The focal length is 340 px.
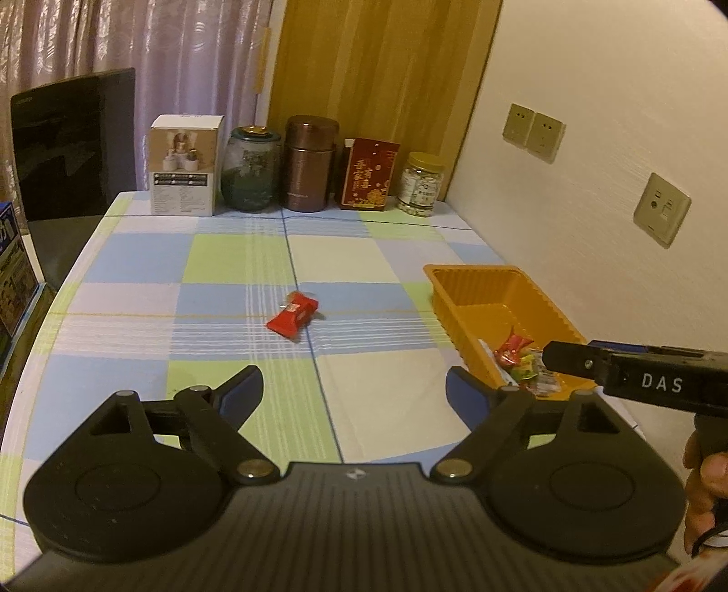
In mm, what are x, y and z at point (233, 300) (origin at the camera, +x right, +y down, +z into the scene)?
(-170, 18, 460)

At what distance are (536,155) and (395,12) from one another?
0.441 metres

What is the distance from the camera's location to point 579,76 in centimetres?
44.5

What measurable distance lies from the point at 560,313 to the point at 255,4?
1542 millimetres

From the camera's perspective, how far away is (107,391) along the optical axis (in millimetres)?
292

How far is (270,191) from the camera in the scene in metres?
0.666

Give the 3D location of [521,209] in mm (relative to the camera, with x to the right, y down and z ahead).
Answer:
(363, -170, 659)

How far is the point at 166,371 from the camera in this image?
339mm

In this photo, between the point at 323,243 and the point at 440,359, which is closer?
the point at 440,359

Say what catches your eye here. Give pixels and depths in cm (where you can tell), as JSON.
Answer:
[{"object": "red snack packet", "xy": [292, 315], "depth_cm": 43.0}, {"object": "glass jar", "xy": [249, 169]}, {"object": "dark chair", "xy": [68, 146]}, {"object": "small candy jar", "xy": [421, 185], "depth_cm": 76.1}, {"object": "orange tray", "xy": [469, 283], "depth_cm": 53.3}, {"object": "red box", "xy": [370, 174], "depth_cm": 71.5}]

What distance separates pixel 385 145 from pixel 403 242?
0.213 metres

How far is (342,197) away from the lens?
733 mm

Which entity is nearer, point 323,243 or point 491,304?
point 491,304

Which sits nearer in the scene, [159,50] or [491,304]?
[491,304]

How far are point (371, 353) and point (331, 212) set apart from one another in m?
0.398

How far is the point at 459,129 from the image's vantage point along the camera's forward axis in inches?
31.31

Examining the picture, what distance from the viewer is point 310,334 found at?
1.451 feet

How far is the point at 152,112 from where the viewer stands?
118.4 cm
